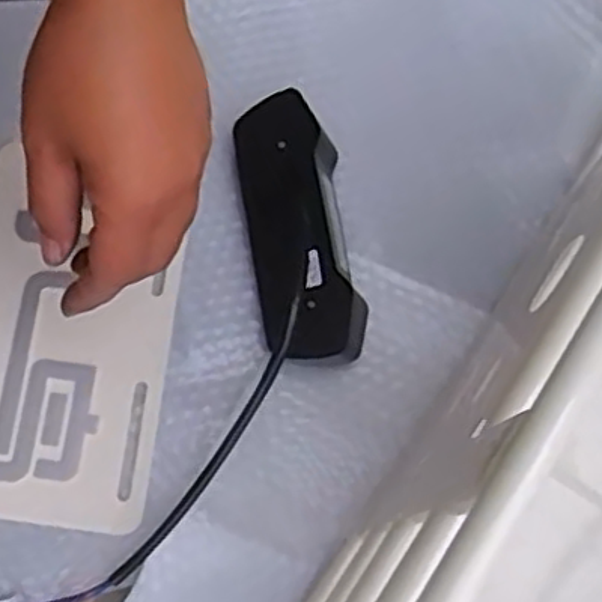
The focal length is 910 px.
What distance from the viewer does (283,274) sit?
1.593 ft

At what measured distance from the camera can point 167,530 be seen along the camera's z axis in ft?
1.507

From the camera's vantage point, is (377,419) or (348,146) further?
(348,146)

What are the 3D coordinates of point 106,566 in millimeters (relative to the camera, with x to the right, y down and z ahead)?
(-102, 139, 465)

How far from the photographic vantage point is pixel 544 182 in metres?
0.560

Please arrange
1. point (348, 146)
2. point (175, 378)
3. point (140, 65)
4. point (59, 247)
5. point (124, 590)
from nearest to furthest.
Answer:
point (140, 65)
point (59, 247)
point (124, 590)
point (175, 378)
point (348, 146)

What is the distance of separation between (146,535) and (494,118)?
1.062 feet

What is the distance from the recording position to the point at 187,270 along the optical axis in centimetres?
52.0

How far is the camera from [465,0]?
0.592 m

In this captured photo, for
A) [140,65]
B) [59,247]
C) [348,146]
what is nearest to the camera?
[140,65]

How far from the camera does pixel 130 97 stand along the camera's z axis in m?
0.345

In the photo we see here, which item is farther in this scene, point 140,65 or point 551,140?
point 551,140

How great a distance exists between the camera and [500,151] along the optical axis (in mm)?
566

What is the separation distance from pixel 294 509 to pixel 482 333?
0.145 meters

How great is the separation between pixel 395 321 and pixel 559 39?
213 mm

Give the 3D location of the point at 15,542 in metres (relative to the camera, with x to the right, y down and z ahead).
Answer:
(-0.150, 0.127, 0.463)

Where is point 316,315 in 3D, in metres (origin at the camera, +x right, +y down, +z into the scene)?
(0.008, 0.008, 0.494)

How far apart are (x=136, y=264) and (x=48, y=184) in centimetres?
4.9

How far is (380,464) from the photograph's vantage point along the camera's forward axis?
0.496 meters

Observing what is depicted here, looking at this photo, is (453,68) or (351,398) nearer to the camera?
(351,398)

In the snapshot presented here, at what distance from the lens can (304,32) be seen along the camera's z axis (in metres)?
0.579

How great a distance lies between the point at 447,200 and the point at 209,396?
0.609ft

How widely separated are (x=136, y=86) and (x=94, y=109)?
0.018m
